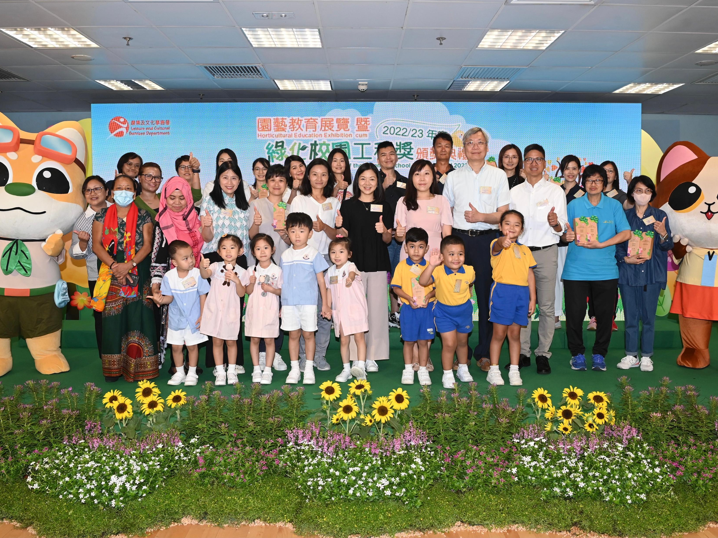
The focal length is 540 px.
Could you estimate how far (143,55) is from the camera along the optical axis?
6.25 m

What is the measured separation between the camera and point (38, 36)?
5745 millimetres

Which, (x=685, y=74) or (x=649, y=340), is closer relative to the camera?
(x=649, y=340)

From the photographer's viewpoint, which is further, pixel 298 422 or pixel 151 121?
pixel 151 121

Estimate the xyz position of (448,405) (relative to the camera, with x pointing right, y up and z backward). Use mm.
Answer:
(494, -752, -2978)

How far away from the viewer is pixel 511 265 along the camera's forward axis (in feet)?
13.1

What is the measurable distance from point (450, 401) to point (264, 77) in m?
5.47

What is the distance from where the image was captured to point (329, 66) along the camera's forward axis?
21.7ft

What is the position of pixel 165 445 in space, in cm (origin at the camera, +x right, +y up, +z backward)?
(-101, -93, -286)

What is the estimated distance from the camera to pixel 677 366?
467 cm

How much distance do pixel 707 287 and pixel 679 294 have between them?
0.76 feet

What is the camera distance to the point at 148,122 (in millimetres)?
7688

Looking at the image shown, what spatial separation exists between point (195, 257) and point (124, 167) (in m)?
1.20

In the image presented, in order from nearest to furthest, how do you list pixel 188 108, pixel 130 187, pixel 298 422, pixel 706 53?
pixel 298 422
pixel 130 187
pixel 706 53
pixel 188 108

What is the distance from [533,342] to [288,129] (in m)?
4.44

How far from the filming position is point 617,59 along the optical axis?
633cm

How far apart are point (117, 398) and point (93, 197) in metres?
1.96

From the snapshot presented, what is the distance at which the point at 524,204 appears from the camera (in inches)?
170

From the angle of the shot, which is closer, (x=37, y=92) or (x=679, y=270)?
(x=679, y=270)

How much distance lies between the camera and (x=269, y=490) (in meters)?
2.66

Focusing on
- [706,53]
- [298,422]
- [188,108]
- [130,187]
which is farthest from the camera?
[188,108]

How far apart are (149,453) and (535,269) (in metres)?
3.08

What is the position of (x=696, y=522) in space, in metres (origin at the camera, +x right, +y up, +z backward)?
(1.55, -1.17, -2.47)
